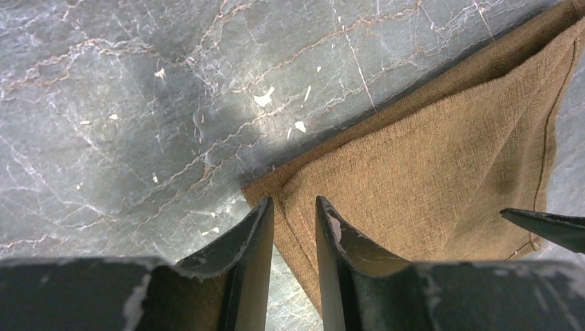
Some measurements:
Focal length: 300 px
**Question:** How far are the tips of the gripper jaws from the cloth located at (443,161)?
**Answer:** 11.5cm

